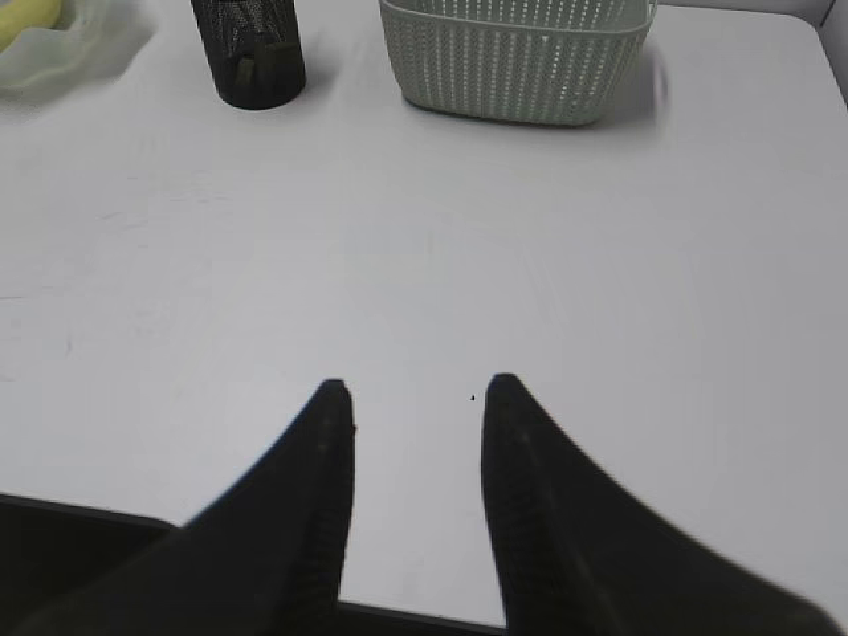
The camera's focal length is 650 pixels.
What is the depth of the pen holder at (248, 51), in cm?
49.8
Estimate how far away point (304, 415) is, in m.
0.102
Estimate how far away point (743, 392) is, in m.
0.369
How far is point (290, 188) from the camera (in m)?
0.474
